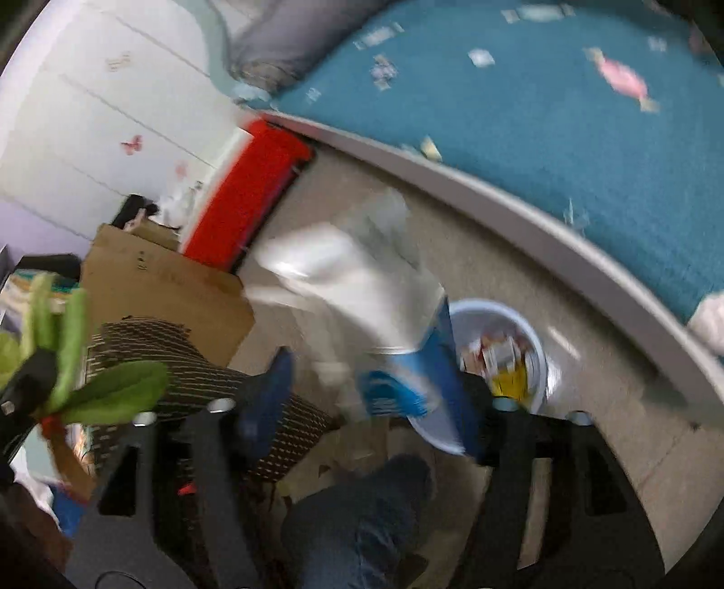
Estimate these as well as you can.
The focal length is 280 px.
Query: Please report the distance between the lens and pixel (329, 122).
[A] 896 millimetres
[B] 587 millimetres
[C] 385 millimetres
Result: [B] 587 millimetres
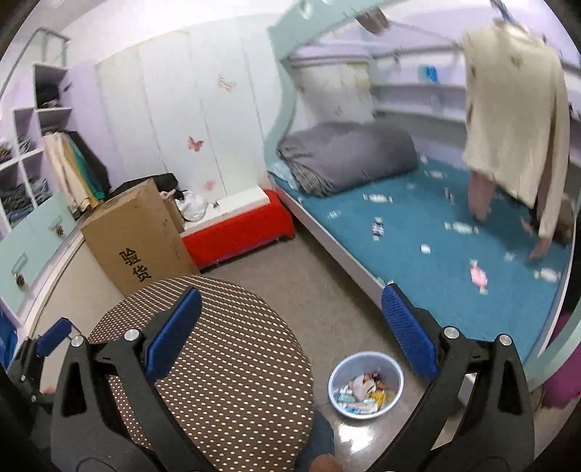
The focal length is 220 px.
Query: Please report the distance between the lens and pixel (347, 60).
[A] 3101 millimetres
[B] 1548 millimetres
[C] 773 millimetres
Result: [B] 1548 millimetres
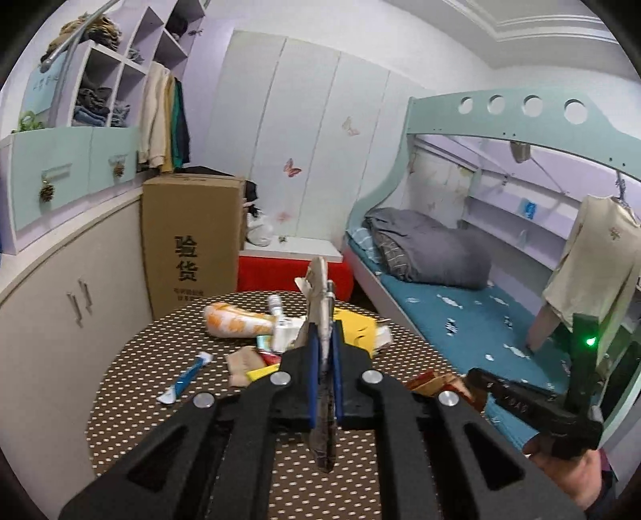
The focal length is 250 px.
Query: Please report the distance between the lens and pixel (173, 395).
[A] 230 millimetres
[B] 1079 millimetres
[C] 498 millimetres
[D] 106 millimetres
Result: [A] 230 millimetres
